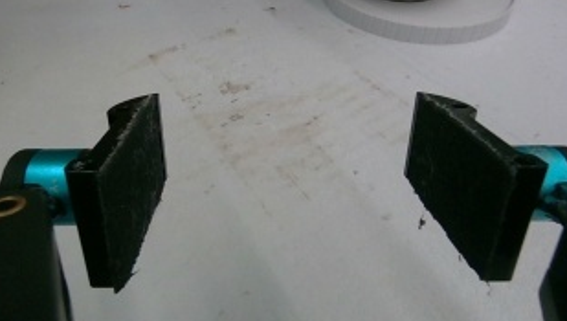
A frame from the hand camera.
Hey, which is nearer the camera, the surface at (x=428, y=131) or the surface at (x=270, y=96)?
surface at (x=428, y=131)
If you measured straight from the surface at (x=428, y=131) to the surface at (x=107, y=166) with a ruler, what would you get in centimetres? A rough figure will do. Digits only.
8
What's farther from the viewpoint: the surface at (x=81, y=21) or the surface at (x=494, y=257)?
surface at (x=81, y=21)
